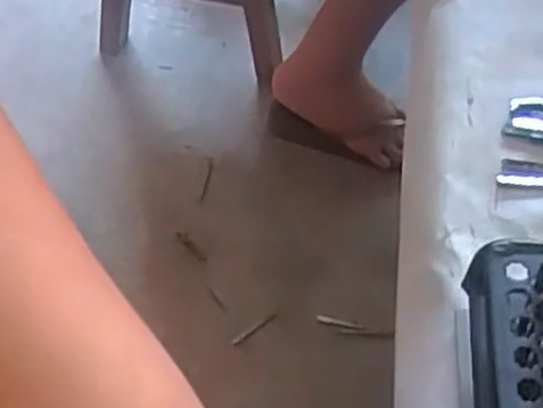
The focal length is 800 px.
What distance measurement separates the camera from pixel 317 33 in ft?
3.331

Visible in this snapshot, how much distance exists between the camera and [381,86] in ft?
3.427

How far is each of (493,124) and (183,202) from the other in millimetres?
636

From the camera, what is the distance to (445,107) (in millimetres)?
435

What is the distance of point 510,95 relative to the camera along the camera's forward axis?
43.4cm

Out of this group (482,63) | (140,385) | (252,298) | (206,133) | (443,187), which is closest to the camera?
(140,385)

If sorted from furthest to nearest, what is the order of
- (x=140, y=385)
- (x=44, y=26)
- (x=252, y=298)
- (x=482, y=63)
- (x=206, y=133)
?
1. (x=44, y=26)
2. (x=206, y=133)
3. (x=252, y=298)
4. (x=482, y=63)
5. (x=140, y=385)

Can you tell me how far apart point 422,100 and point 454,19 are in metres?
0.055

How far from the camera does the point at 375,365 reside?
2.980 ft

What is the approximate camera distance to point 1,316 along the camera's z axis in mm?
247

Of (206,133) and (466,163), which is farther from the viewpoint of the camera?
(206,133)

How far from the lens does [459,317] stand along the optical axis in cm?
35.1

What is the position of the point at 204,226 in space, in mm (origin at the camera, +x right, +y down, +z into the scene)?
(-83, 28, 1000)

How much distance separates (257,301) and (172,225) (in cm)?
15.1

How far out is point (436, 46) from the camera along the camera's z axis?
17.96 inches

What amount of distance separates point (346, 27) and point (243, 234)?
286 mm

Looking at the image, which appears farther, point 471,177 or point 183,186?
point 183,186

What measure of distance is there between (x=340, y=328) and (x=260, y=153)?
0.270 metres

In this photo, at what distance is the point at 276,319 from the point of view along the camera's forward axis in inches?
36.91

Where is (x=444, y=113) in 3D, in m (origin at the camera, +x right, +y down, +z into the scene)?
(0.093, -0.049, 0.433)

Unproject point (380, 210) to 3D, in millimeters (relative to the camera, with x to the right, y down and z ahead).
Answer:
(134, 8, 981)

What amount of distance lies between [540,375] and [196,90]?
2.885ft

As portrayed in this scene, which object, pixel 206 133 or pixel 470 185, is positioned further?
pixel 206 133
